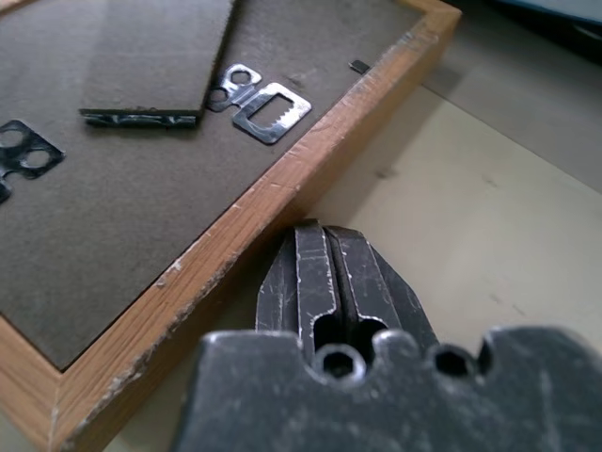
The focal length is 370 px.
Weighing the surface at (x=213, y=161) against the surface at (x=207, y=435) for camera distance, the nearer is the surface at (x=207, y=435).
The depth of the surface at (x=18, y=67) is 109 mm.
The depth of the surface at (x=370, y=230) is 117 mm.
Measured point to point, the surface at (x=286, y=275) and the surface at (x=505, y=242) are 83 mm apart.
